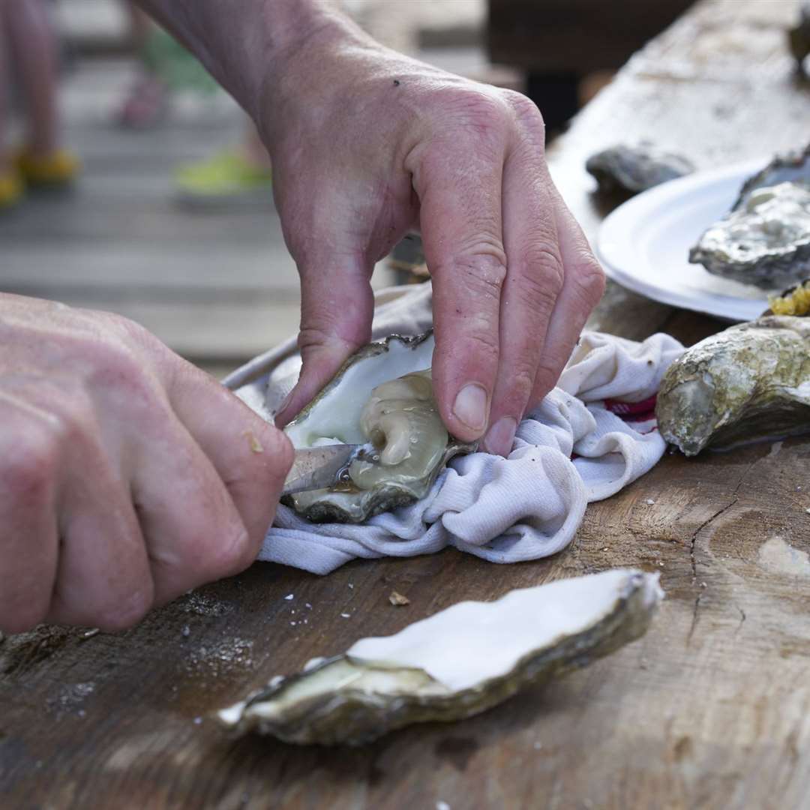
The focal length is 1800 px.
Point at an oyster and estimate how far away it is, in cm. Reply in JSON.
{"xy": [454, 660], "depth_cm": 47.1}
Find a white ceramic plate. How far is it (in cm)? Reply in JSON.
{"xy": [670, 238], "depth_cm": 76.1}
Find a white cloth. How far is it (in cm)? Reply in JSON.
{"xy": [517, 483], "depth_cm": 54.0}
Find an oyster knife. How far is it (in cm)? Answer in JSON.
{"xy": [319, 467], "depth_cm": 55.1}
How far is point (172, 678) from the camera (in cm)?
48.9
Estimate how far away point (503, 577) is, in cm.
52.5
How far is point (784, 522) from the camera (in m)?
0.544
